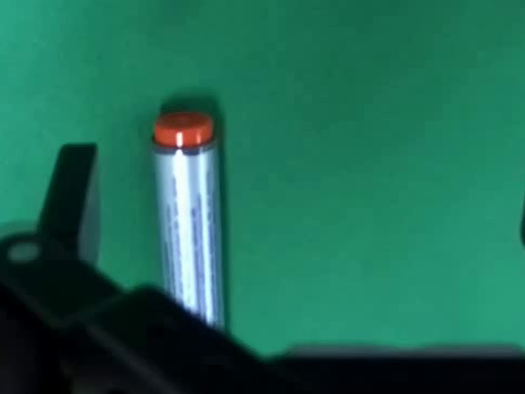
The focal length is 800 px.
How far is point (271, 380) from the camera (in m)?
0.082
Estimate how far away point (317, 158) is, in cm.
24.2
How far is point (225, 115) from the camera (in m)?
0.237
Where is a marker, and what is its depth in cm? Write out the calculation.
Pixel: (186, 130)
Opposite edges: (160, 220), (218, 219)
Apparent span = sqrt((218 - 160)^2 + (220 - 219)^2) = 58 px
Physical span ≈ 1.7 cm
Distance from the camera = focal length * physical span / apparent span = 800 * 1.7 / 58 = 23.4 cm
